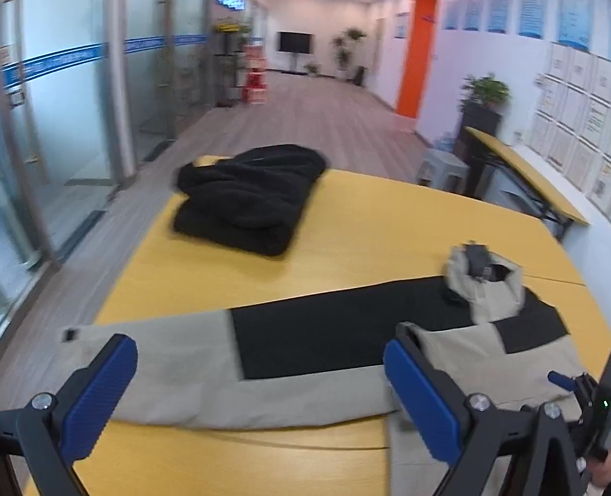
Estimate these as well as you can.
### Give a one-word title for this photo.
Jacket

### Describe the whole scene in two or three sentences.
A beige and black jacket with a collar is spread out on a yellow table, with a folded black cloth item lying behind it. Robot grippers with blue pads reach in from the bottom of the view. Beyond the table is a long room with a wood-look floor, glass doors on the left and framed papers on the right wall.

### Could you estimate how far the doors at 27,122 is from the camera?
About 92 cm.

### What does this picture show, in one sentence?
Robot grippers are held over a beige and black garment laid out on a yellow table in an office-like space.

